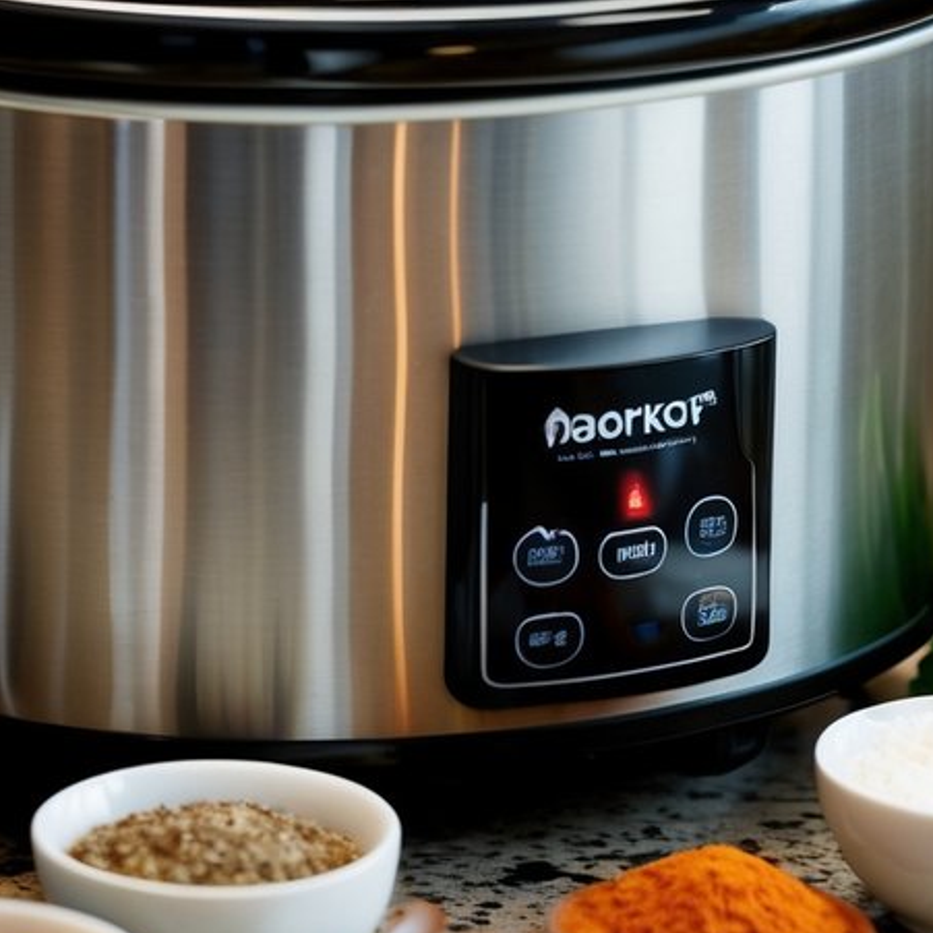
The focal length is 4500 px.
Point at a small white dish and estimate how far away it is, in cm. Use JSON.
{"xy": [224, 911], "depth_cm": 138.1}
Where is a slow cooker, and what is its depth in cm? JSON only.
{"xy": [369, 323], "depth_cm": 145.6}
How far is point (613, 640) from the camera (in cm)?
148.9
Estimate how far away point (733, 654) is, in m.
1.507
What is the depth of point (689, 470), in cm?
149.0
